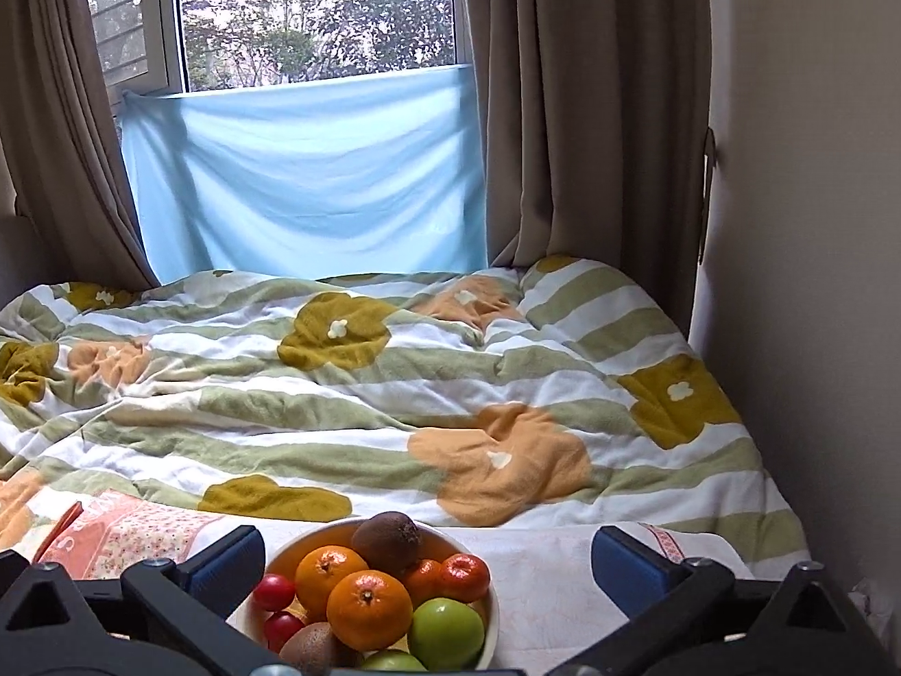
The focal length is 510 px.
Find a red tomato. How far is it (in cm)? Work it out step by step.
Pixel: (463, 574)
Endpoints: (440, 578), (489, 578)
Size in the image = 489 - 440 = 49 px
Actual size ≈ 3.7 cm
Depth = focal length · actual size / size in the image = 510 · 3.7 / 49 = 38.5 cm
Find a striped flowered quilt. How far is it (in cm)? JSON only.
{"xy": [539, 397], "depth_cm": 88.9}
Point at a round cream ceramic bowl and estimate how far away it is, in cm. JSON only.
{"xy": [437, 546], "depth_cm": 42.2}
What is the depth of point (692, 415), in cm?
80.4
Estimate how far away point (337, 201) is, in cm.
148.8
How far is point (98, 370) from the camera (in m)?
1.033
